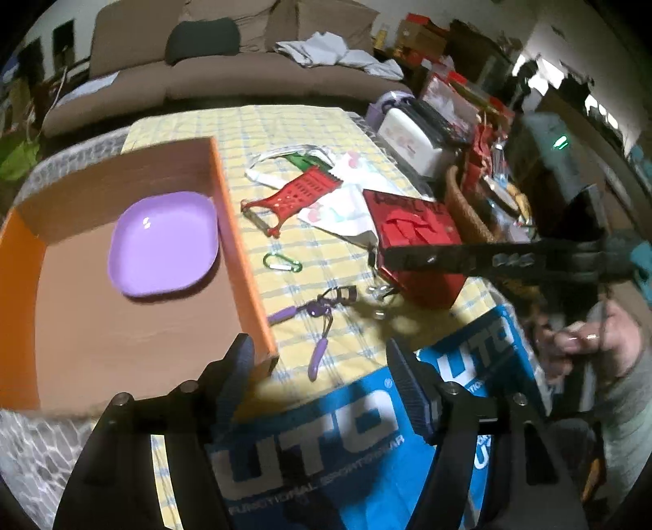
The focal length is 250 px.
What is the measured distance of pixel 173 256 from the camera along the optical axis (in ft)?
0.795

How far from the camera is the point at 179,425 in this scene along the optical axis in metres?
0.056

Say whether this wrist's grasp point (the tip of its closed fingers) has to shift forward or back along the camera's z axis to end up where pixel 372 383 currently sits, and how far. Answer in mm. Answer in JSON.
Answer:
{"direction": "forward", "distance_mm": 41}

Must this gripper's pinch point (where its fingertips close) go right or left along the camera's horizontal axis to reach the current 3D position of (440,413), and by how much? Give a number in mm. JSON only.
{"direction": "right", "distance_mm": 40}

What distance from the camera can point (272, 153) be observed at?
38.8 centimetres

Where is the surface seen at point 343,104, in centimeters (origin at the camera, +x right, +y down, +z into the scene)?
(11.2, -79.7, 101.0)

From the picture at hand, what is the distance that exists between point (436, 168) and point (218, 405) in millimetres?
507

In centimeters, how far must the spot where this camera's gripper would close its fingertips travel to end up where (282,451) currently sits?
8.7

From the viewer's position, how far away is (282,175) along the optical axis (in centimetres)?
36.3

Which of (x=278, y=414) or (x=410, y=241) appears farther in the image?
(x=410, y=241)

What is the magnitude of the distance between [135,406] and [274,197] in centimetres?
30.3

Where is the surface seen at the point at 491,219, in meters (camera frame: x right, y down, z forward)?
(0.287, -0.087, 0.345)

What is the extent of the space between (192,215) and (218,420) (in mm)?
260

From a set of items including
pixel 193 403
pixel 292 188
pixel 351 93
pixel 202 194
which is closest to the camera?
pixel 193 403

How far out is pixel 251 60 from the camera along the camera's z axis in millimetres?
808

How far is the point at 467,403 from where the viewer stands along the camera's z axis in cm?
6.5

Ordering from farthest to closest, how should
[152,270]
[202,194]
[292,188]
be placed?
[292,188]
[202,194]
[152,270]

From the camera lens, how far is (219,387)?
76mm

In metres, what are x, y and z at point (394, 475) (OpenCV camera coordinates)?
(0.054, 0.149, 0.132)

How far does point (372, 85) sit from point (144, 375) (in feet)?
4.435

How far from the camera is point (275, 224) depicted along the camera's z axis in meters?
0.308

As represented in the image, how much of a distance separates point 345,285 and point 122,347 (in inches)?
9.97

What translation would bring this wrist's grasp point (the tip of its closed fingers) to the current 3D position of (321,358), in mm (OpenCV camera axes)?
(2, 50, 103)

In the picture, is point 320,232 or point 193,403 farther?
point 320,232

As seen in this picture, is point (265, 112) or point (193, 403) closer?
point (193, 403)

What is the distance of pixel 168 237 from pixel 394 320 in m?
0.278

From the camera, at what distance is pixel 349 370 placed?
0.233 meters
